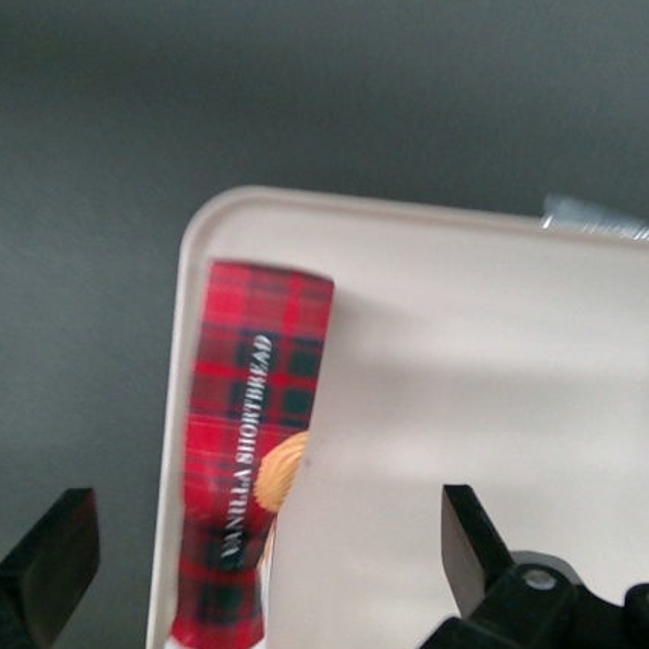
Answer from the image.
Locate the slim dark-red tartan cookie box and estimate the distance from the camera (centimetres). (247, 445), 17.9 cm
Is the flat beige rectangular tray @ (534, 384) within a radius of 10 cm around the gripper fingertips? (yes/no) no
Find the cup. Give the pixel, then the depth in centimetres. not in this picture
